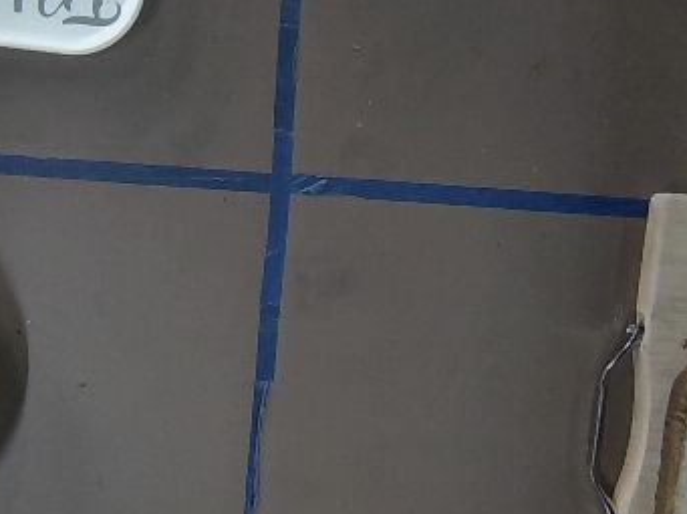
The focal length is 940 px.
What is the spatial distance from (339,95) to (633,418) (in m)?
0.227

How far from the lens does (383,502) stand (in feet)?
1.609

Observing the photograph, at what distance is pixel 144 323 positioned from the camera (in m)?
0.470

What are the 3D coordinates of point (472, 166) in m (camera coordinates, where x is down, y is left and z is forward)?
(-0.046, -0.065, 0.482)

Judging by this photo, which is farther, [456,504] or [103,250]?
[456,504]

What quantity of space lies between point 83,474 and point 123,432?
0.031 meters

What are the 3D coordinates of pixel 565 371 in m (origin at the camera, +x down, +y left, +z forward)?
(0.060, -0.115, 0.496)

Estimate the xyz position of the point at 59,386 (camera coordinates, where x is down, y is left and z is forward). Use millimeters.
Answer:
(66, 145, 468)

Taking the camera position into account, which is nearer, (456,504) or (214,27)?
(214,27)

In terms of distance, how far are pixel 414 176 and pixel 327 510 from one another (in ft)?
0.589

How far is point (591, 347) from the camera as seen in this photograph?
19.56 inches

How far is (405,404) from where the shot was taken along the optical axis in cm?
48.8

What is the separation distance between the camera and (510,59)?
0.480 meters

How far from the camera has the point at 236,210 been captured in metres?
0.471

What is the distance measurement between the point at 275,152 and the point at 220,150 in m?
0.027

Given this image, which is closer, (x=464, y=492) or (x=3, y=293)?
(x=3, y=293)

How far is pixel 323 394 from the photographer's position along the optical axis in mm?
482

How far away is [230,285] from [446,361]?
0.118 metres

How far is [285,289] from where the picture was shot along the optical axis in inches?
18.75

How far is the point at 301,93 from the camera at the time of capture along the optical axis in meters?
0.470

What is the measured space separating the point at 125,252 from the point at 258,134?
89mm
